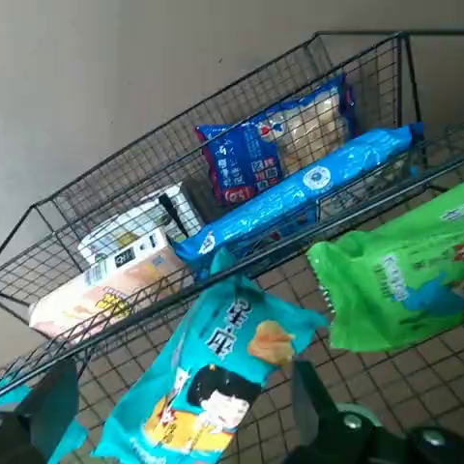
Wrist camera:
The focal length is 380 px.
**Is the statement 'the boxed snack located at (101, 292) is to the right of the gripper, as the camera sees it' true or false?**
false

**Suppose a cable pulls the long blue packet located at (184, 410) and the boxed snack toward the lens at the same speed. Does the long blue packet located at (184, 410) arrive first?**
yes

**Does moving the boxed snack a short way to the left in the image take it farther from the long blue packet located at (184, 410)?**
yes

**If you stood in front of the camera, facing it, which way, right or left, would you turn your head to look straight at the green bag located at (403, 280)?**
left

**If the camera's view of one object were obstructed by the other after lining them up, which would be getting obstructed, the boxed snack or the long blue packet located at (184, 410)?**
the boxed snack

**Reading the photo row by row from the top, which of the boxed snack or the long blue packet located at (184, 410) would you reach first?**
the boxed snack

